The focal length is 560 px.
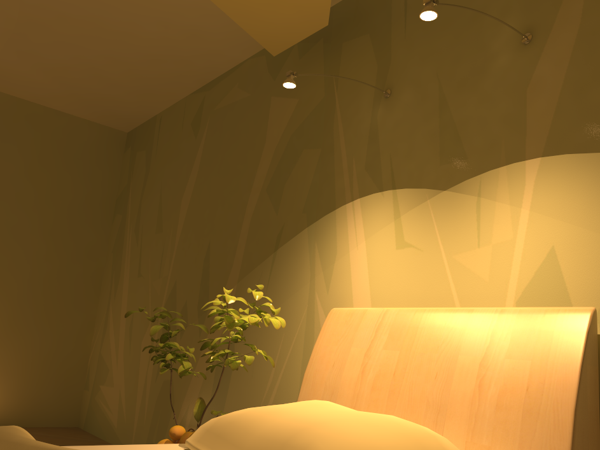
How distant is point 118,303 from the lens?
4156 millimetres

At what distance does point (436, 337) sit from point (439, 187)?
0.56m

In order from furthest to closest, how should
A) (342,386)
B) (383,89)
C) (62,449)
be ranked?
(383,89) > (342,386) > (62,449)

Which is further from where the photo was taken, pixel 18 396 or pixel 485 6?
pixel 18 396

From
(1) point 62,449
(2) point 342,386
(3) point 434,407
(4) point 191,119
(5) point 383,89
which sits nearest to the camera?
(1) point 62,449

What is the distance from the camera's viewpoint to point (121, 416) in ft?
12.2

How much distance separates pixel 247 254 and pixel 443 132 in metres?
1.27

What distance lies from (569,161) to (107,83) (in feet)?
10.4

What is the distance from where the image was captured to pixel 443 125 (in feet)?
6.87

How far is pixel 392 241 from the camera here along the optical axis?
85.3 inches

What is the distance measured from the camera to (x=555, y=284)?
1.64m

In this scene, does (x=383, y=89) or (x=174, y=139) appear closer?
(x=383, y=89)

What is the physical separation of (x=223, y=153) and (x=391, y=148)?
4.54 ft

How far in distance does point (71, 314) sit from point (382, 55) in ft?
10.4

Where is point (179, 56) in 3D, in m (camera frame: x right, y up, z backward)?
(-0.74, 1.03, -3.45)

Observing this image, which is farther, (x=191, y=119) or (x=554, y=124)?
(x=191, y=119)

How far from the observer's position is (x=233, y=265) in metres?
3.03

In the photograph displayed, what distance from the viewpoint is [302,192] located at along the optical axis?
2.68m

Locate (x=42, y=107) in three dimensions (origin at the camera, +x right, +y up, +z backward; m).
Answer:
(-2.01, 0.92, -4.39)

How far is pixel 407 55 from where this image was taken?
2325 millimetres

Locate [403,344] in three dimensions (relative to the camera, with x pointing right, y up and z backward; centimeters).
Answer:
(34, -39, -187)

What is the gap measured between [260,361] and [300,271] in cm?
48

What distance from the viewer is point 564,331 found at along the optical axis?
1.50 metres
